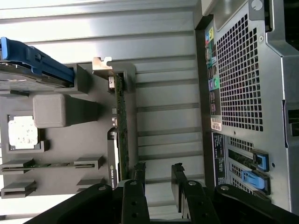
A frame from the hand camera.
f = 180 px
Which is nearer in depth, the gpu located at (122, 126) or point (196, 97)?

gpu located at (122, 126)

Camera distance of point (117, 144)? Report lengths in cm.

22.0

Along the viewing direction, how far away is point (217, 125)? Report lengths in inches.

10.4

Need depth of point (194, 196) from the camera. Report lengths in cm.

8.9

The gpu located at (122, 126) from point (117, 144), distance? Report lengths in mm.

27

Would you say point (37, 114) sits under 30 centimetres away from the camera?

Yes.

